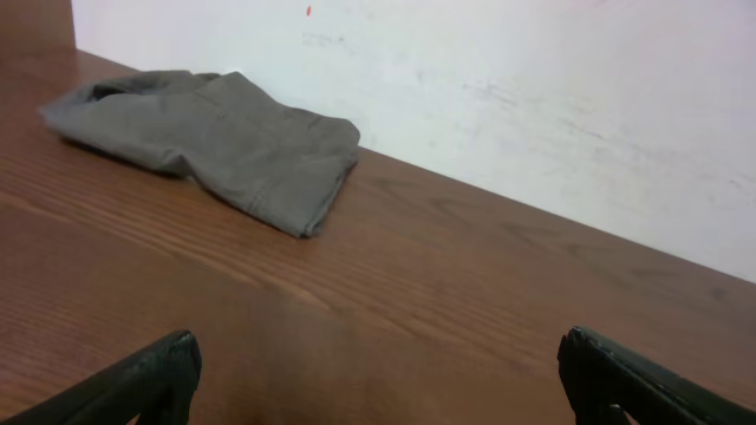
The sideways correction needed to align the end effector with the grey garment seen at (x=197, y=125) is 8 inches to the left.
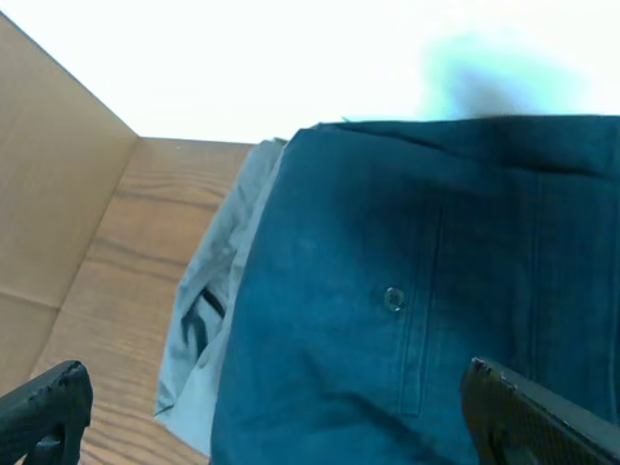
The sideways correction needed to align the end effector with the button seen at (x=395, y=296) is 3 inches to the right.
